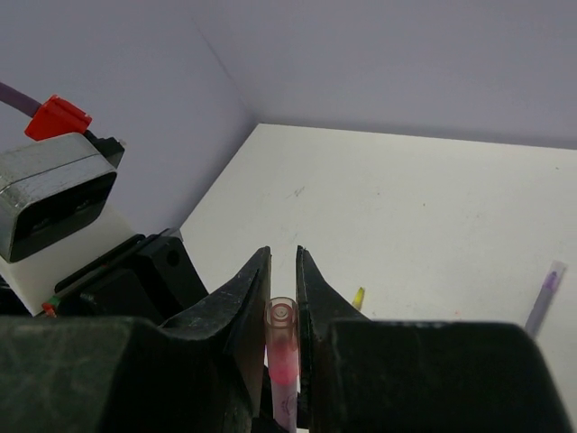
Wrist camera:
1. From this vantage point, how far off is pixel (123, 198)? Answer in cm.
roughly 73 centimetres
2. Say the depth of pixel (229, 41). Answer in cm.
roughly 74 centimetres
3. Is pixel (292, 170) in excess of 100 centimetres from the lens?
no
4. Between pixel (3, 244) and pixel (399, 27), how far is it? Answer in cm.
roughly 55 centimetres
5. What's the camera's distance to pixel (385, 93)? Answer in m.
roughly 0.63 metres
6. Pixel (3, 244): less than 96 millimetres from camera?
no
